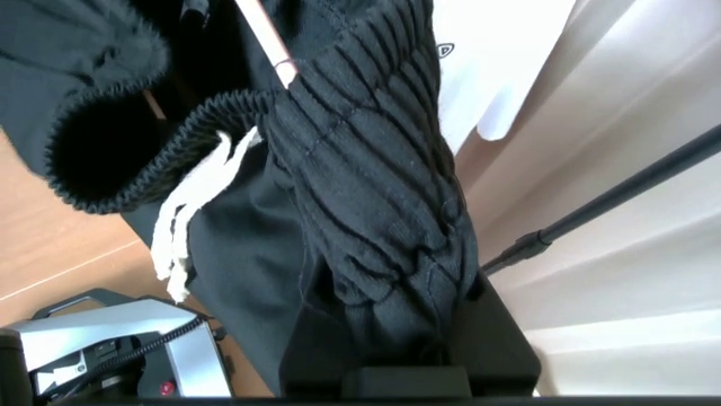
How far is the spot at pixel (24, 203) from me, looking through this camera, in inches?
45.7 in

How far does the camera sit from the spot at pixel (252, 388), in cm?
106.6 cm

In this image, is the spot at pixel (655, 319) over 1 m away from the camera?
no

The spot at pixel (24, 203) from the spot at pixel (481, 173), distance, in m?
1.414 m

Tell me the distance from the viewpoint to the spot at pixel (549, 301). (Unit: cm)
97.2 cm

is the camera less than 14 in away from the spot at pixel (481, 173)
no

